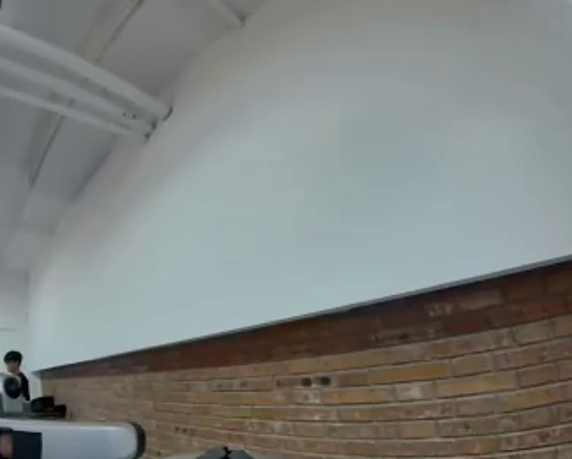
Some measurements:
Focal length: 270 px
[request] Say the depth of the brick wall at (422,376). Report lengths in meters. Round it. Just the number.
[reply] 0.69
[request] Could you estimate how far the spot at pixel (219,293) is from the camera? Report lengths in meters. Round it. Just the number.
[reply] 0.97
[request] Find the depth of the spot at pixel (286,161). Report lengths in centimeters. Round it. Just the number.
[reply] 101
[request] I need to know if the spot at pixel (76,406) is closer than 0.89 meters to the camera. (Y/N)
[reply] N
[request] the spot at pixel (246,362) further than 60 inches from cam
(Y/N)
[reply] N
